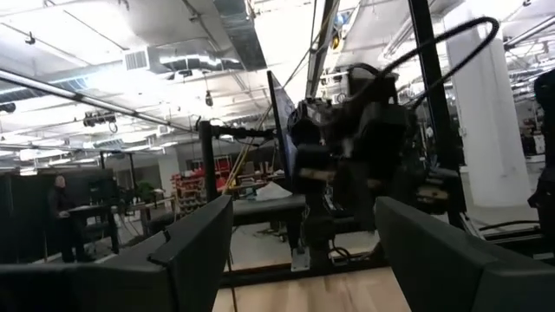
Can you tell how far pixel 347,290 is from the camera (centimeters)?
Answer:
It's about 63.9 cm away.
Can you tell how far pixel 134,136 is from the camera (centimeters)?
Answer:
It's about 522.9 cm away.
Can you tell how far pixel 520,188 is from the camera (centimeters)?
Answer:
It's about 327.7 cm away.
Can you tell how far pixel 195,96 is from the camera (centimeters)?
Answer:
It's about 510.1 cm away.
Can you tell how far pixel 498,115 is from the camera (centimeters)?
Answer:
It's about 326.6 cm away.
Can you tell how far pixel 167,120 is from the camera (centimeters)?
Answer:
It's about 528.3 cm away.
